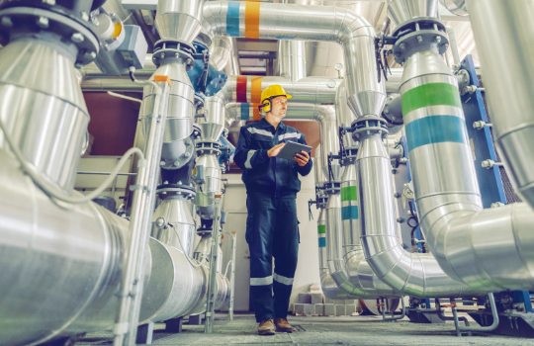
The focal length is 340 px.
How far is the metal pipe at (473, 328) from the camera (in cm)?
171.2
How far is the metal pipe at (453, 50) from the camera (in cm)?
241.9
